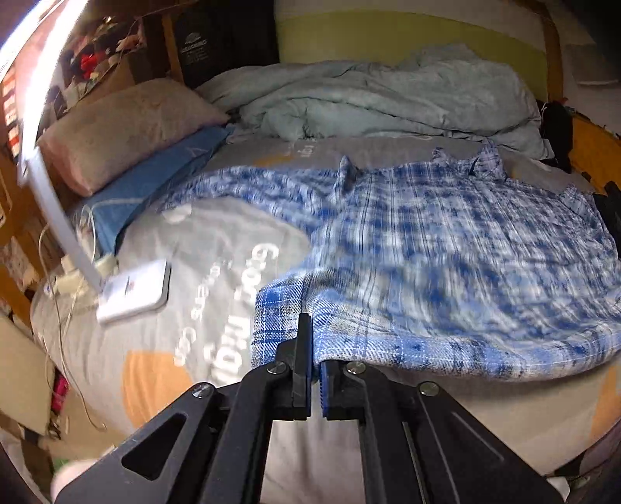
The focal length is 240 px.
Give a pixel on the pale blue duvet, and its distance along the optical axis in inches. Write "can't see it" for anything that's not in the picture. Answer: (388, 97), 22.3 in
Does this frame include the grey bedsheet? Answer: yes
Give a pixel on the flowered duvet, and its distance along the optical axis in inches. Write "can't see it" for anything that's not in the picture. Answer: can't see it
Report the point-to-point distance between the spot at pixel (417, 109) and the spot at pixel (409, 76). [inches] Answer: 6.4 in
